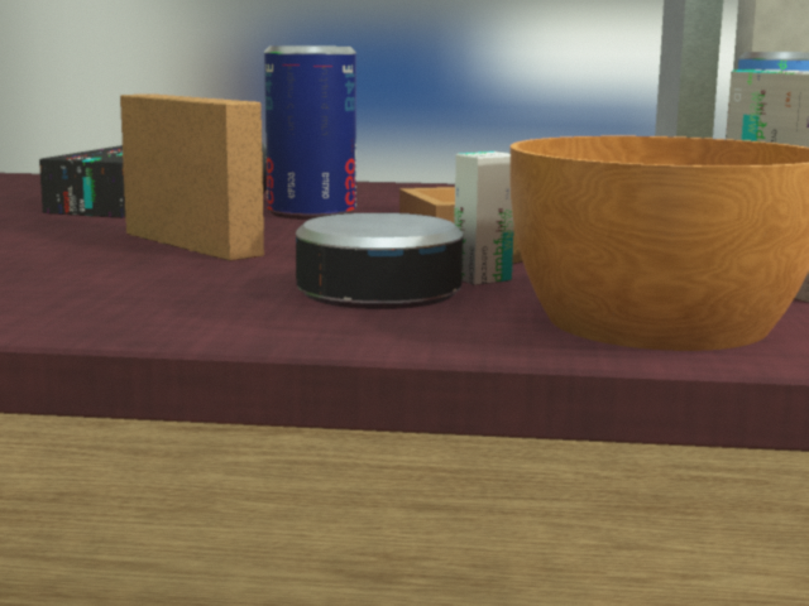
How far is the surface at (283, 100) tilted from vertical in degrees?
0 degrees
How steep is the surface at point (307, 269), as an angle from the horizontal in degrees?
90 degrees
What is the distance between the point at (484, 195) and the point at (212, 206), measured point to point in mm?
169 millimetres
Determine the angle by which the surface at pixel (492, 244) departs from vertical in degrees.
0 degrees
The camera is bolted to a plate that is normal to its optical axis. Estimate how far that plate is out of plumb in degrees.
14 degrees
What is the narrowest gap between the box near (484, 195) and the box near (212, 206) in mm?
125 millimetres
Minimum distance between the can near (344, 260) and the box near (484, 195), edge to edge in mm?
8 millimetres
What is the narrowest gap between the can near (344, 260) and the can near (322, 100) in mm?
189 millimetres
